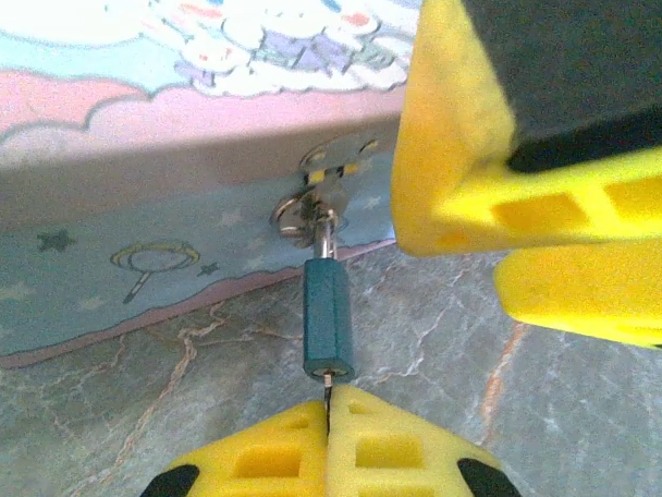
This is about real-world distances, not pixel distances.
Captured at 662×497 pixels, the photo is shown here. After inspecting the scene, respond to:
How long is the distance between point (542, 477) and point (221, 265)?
4.99 inches

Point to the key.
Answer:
(326, 390)

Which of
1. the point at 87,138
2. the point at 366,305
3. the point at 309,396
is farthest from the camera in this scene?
the point at 366,305

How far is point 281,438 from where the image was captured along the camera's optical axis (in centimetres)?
7.1

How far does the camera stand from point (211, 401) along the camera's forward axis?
0.392ft

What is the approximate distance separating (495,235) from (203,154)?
0.165 feet

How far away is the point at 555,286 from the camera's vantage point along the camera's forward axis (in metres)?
0.100

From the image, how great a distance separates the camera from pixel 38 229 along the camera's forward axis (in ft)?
0.221

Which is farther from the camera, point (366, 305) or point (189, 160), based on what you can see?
point (366, 305)

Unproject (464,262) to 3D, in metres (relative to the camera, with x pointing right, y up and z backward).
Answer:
(0.058, -0.006, -0.188)

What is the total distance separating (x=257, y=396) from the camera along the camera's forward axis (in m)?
0.125

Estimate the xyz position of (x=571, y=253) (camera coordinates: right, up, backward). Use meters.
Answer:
(0.056, -0.001, -0.100)

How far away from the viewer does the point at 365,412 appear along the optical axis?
0.269 ft

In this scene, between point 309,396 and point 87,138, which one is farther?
point 309,396

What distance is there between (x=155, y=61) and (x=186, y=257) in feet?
0.139

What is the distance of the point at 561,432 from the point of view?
155 mm

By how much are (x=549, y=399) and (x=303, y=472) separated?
0.441ft

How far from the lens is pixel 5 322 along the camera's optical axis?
3.35 inches

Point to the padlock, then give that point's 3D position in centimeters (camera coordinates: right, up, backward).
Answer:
[329,317], at (0.0, -1.5, -9.3)
